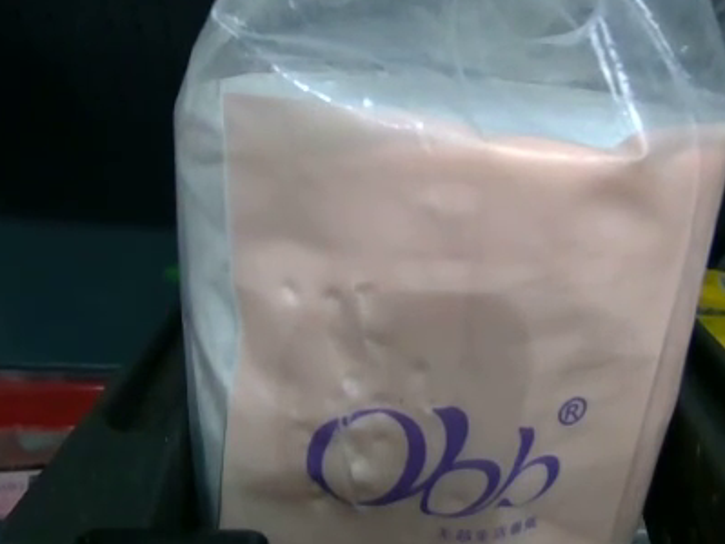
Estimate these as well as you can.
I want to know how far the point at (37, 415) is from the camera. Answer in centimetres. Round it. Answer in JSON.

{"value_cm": 41}

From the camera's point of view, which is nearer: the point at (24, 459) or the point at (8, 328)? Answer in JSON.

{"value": "point at (8, 328)"}

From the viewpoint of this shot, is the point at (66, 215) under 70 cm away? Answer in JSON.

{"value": true}

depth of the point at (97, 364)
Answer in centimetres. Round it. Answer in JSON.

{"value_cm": 40}

